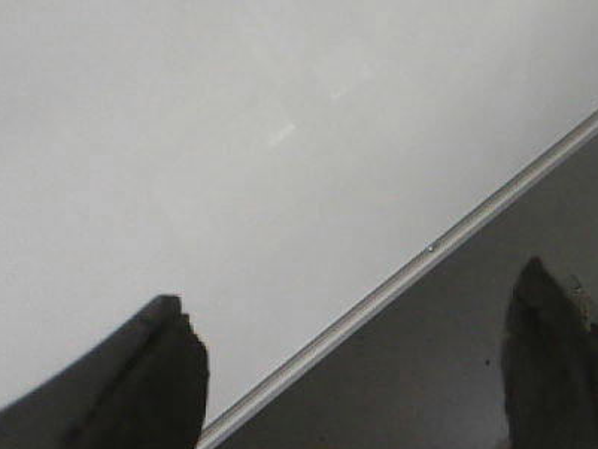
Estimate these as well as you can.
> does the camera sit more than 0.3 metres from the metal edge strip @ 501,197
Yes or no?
yes
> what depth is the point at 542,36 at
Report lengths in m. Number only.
0.416
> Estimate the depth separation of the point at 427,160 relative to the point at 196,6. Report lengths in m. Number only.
0.109
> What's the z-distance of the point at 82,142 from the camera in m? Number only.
0.318
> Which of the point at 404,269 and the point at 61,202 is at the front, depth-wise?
point at 61,202
